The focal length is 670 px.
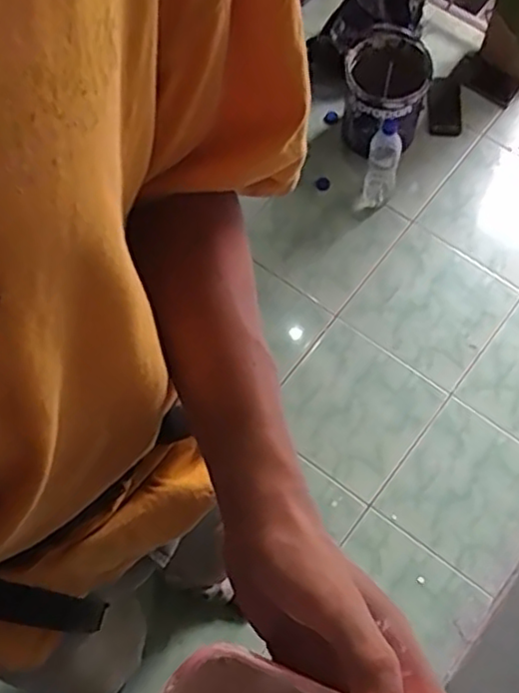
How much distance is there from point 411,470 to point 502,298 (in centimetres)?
45.2

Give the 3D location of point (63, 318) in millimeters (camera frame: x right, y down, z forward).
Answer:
(-69, -9, 241)

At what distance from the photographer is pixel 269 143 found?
36.6 centimetres

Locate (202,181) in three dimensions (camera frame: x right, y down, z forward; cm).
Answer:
(-3.1, -9.0, 38.1)

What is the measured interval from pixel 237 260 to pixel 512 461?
1115mm

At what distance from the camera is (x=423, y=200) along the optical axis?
1547 mm

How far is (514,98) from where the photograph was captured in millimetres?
1659

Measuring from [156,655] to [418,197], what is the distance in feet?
3.697

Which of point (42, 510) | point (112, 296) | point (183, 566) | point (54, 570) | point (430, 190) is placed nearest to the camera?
point (112, 296)

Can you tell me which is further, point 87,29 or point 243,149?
point 243,149

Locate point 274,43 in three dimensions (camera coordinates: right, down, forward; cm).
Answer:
(0.8, -14.2, 33.3)

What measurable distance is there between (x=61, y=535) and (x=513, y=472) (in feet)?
3.610

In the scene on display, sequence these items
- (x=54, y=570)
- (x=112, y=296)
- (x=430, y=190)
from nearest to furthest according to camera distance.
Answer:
(x=112, y=296)
(x=54, y=570)
(x=430, y=190)

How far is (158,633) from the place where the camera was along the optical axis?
1.229 meters

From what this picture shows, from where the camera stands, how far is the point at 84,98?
8.32 inches

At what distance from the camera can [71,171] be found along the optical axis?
8.40 inches

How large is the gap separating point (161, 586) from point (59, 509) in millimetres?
978

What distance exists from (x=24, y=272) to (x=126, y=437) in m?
0.154

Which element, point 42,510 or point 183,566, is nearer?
point 42,510

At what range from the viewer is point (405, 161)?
162.9 centimetres

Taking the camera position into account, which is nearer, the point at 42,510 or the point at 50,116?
the point at 50,116

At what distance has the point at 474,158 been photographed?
1623mm

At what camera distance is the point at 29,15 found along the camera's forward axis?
0.187 metres
